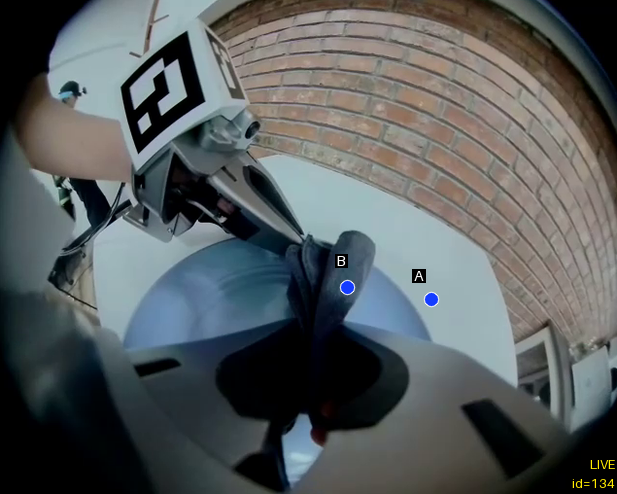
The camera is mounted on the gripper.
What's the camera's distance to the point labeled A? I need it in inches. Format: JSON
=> {"estimate_in": 6.6}
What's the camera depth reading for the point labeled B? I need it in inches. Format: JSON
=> {"estimate_in": 3.9}
